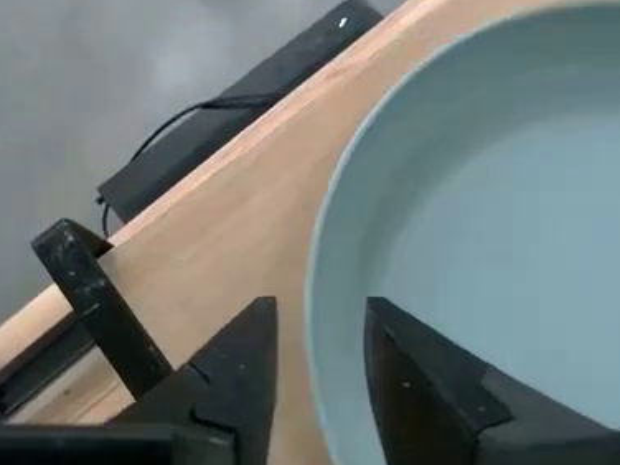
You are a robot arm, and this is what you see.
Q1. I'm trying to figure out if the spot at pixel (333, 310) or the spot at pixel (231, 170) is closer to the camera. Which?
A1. The spot at pixel (333, 310)

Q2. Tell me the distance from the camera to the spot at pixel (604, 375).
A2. About 14.7 centimeters

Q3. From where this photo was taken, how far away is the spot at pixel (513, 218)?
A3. About 15.3 centimeters

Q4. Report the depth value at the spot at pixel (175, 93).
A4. About 126.6 centimeters

